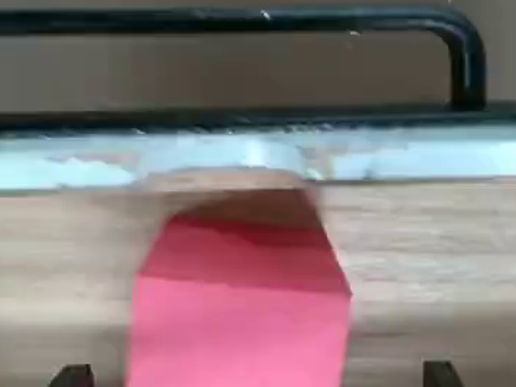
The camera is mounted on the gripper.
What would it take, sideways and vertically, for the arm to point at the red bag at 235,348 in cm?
Left: 0.7cm; up: 1.0cm.
